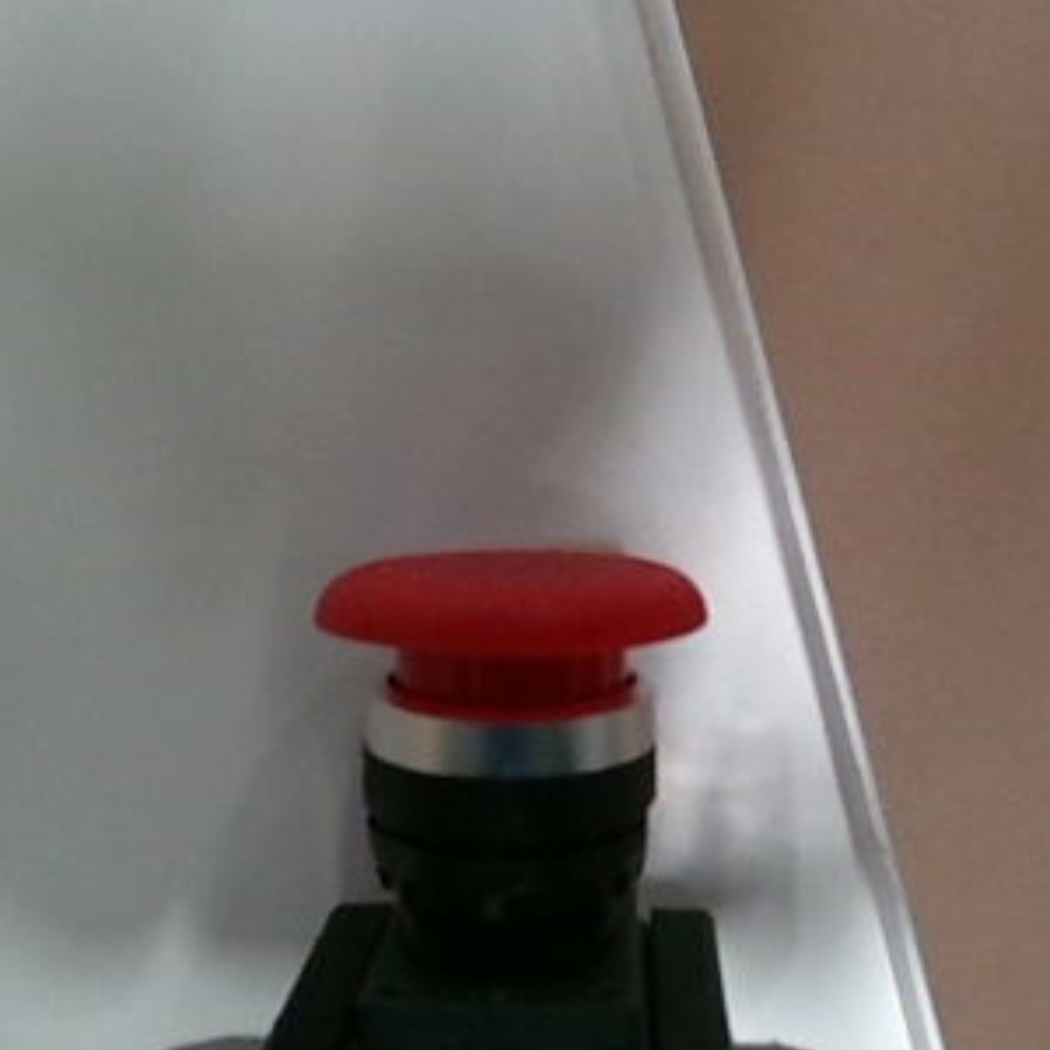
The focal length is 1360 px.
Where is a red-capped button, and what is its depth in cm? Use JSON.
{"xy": [505, 635], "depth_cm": 14.2}
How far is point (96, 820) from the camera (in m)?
0.215
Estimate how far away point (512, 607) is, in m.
0.143
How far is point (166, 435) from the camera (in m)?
0.226
